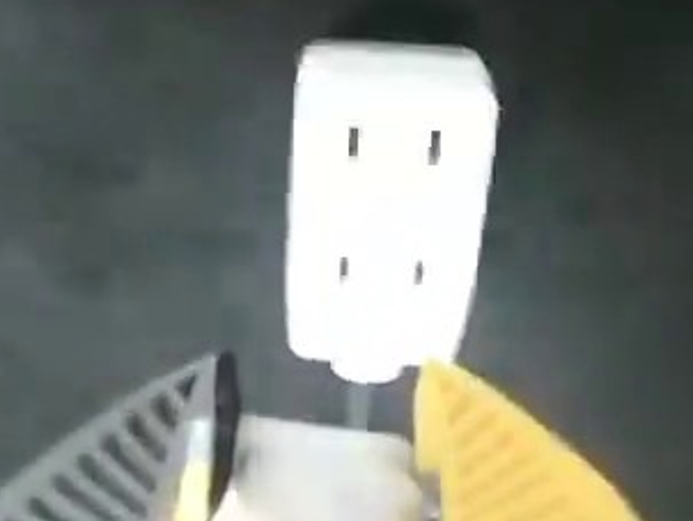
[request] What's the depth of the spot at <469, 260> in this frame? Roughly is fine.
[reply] Around 6 inches.
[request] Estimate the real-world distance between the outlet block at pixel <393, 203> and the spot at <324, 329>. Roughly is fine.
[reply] Roughly 1 inch.
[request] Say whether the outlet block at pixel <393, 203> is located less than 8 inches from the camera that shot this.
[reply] yes
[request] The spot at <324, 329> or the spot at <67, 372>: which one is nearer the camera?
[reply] It looks like the spot at <324, 329> is nearer.
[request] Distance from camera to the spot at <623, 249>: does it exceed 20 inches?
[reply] no
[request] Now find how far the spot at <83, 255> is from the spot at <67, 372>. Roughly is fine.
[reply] Close to 1 inch.
